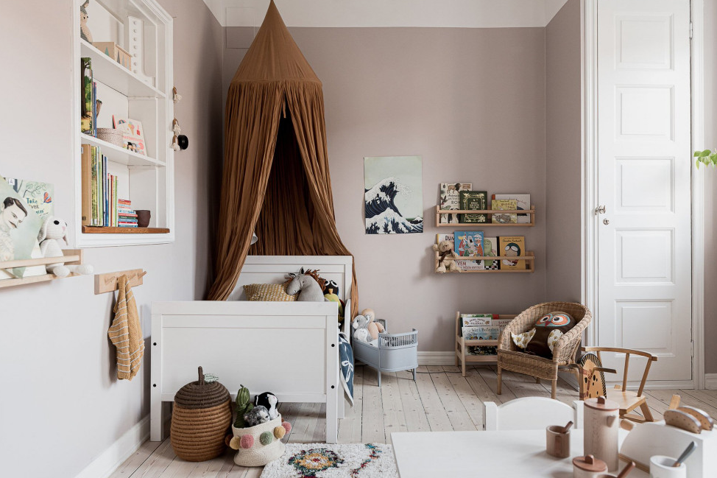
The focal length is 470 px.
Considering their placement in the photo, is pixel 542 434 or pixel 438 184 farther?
pixel 438 184

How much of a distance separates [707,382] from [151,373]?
3640mm

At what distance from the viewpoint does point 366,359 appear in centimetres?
351

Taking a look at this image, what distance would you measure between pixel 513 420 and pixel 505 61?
3322 millimetres

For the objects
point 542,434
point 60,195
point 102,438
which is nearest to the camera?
point 542,434

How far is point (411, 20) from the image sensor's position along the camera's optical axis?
3881 mm

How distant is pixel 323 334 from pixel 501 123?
8.13 ft

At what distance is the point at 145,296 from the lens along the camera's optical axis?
8.24 ft

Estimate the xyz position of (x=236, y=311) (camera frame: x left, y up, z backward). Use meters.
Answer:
(0.63, -0.37, -2.43)

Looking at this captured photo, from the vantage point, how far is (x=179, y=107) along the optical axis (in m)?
2.96

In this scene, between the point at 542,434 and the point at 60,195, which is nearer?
the point at 542,434

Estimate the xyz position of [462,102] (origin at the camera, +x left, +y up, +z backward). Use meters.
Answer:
(-0.86, 1.13, -3.90)

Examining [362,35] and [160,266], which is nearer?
[160,266]

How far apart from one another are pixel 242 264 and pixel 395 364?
129 centimetres

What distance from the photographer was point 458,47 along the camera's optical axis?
3.89 metres

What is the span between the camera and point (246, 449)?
220cm

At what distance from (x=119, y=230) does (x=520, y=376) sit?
2985 mm

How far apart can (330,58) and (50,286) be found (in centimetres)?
284

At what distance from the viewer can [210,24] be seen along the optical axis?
11.7ft

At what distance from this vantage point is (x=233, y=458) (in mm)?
2297

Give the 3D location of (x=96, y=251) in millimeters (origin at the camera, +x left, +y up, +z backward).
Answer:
(1145, -55, -2070)

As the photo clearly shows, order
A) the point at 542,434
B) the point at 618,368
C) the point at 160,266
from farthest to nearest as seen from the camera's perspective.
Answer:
the point at 618,368 > the point at 160,266 > the point at 542,434

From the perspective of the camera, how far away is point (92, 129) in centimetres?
209
